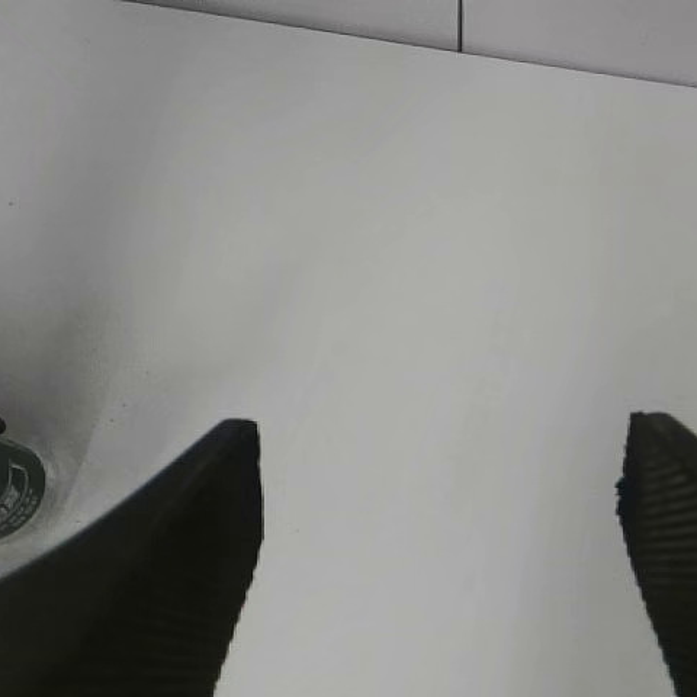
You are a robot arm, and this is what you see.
<question>How far should the hand move laterally to line up with the cap at x=2, y=491? Tell me briefly.</question>
<answer>Looks like 22.8 cm to the left.</answer>
<question>tell me up or down in the wrist image to point at the cap at x=2, y=491
Answer in a sentence.</question>
<answer>I'd say down.</answer>
<question>Compute the depth of the cap at x=2, y=491 in camera coordinates. Tell me briefly.</question>
<answer>37.4 cm or so.</answer>
